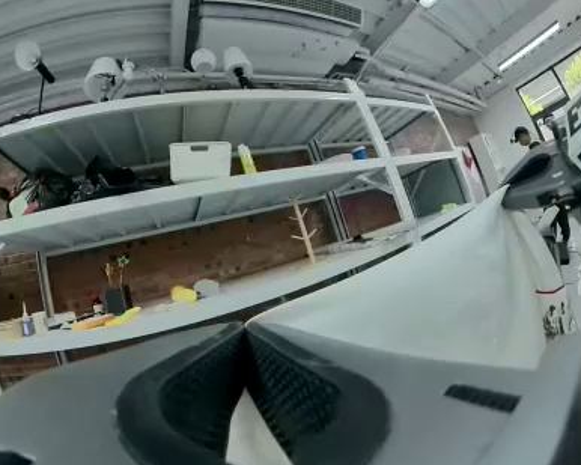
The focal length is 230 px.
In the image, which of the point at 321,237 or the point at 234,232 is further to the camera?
the point at 321,237

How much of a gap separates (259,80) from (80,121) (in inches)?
54.49

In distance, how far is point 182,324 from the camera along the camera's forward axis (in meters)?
0.63

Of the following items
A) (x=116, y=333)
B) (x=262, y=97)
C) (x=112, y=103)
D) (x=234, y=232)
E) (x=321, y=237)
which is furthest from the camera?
(x=321, y=237)

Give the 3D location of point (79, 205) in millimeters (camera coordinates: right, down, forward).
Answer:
(-670, -77, 527)

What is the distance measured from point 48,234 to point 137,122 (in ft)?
2.07

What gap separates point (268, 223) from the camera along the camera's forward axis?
1522 mm

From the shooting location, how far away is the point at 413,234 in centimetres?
116.1

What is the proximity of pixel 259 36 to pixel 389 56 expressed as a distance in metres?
1.82

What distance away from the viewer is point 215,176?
77.4cm

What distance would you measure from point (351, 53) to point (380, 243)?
169.0 cm

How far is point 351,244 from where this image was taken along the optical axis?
1145 millimetres

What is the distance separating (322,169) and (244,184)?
0.37 m

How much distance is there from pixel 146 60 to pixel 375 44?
2.13 meters

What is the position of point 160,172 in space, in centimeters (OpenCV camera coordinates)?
(-80.2, -37.5, 122.5)

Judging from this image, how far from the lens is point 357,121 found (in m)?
1.57

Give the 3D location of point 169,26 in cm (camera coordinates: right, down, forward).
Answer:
(-78.8, -147.6, 108.1)

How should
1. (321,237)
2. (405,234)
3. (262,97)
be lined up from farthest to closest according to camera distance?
(321,237)
(405,234)
(262,97)

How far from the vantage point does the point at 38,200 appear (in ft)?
1.68

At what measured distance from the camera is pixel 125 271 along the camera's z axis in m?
1.07

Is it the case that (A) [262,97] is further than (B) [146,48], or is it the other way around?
(B) [146,48]

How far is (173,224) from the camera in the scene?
1190mm

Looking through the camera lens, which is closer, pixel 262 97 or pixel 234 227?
pixel 262 97
